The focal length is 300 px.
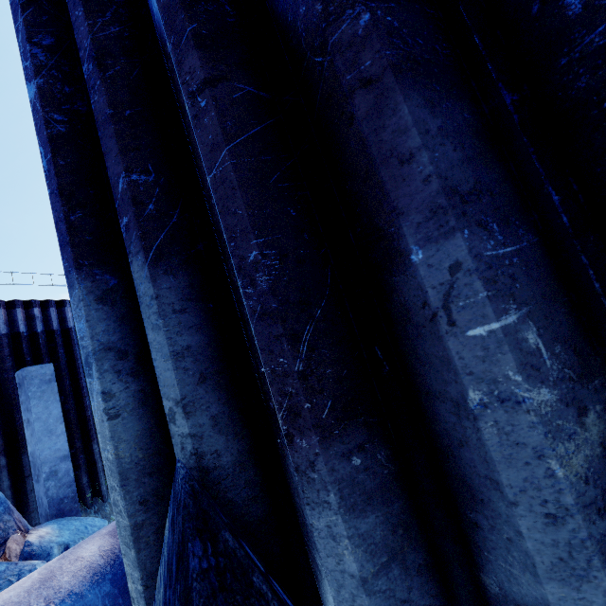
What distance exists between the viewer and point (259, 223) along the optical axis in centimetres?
92

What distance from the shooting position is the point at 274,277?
0.90 m

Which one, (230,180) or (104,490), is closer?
(230,180)

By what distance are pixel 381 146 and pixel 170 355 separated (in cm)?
96

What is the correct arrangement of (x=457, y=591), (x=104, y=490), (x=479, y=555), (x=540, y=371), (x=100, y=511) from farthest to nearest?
(x=104, y=490)
(x=100, y=511)
(x=457, y=591)
(x=479, y=555)
(x=540, y=371)

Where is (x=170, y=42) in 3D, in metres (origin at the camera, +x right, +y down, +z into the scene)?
(-0.47, -0.92, 1.07)

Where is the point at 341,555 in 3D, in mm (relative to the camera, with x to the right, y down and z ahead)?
(100, 658, 791)

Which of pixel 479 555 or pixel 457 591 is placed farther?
pixel 457 591

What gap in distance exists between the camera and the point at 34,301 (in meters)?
11.5

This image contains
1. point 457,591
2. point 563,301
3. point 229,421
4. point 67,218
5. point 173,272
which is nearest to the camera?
point 563,301

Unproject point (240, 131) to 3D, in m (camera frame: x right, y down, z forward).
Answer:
(-0.20, -0.56, 0.98)

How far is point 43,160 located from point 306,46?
150 cm

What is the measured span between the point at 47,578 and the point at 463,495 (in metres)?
2.03

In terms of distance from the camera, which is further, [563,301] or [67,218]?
[67,218]

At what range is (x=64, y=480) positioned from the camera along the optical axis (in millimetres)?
7648

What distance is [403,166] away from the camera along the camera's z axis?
0.70 m

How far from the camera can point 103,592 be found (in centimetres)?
151

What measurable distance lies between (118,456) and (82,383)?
13.4 meters

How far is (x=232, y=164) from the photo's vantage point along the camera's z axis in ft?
3.11

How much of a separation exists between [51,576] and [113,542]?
0.27 meters

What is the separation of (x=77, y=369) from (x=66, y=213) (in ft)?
43.8

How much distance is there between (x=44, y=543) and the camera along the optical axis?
16.6ft

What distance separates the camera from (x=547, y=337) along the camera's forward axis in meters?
0.63
